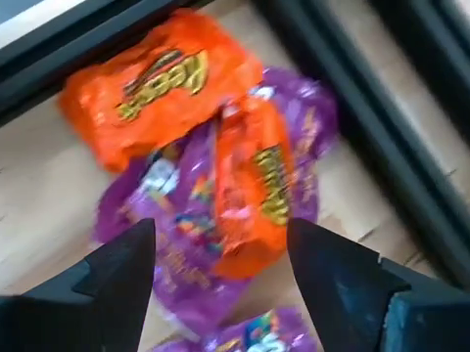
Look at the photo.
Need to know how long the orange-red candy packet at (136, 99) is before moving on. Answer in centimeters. 8.6 cm.
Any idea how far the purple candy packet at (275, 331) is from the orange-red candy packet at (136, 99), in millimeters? I'd say 125 mm.
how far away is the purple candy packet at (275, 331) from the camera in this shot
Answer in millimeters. Roughly 147 mm.
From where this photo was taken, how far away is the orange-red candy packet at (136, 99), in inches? Looks like 5.7 in.
